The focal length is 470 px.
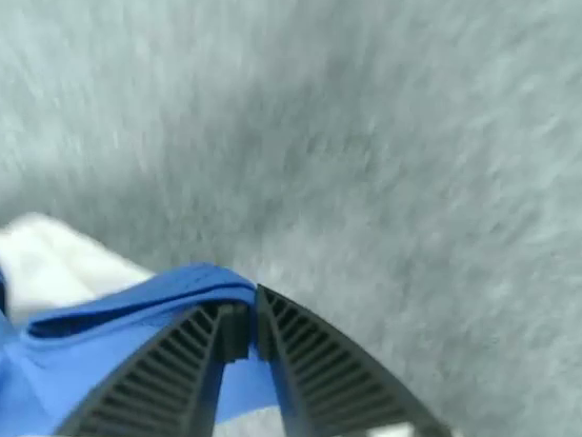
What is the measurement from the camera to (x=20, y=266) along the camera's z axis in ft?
0.809

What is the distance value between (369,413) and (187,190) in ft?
0.641

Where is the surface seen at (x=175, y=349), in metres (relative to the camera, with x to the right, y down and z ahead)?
(-0.025, 0.028, 0.102)

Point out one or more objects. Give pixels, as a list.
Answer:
- blue shirt (81, 346)

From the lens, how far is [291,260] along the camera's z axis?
0.832ft

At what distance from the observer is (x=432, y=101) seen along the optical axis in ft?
0.802

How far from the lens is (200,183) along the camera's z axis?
0.259 metres

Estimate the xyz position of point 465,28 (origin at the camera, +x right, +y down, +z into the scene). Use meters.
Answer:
(0.088, -0.095, 0.242)

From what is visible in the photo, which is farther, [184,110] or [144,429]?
[184,110]

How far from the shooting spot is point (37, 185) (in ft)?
0.886

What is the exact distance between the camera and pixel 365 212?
0.248 m

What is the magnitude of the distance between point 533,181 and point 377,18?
0.114 metres

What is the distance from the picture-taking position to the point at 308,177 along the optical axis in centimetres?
25.1

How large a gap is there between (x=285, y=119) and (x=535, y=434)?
0.204 metres

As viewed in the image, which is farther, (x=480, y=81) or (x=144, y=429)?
(x=480, y=81)

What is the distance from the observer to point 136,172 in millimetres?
264

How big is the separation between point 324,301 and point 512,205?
10.6 cm

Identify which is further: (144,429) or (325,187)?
(325,187)
